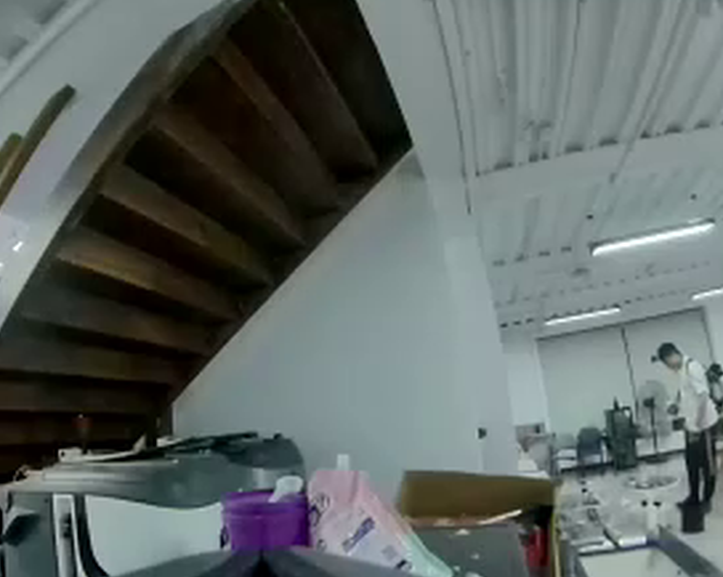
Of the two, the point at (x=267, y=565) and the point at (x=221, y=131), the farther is the point at (x=221, y=131).
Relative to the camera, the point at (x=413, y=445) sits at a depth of 1.86 m.
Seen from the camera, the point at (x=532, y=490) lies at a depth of 1.27 m.
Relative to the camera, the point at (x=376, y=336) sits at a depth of 2.05 m.
